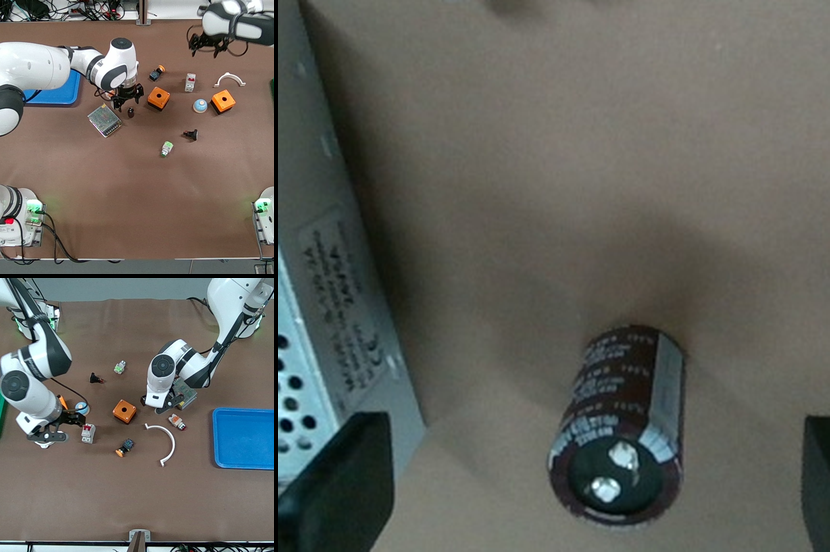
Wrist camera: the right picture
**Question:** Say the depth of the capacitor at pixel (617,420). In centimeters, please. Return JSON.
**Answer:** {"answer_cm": 16.0}

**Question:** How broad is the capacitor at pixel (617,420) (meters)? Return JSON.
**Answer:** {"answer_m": 0.028}

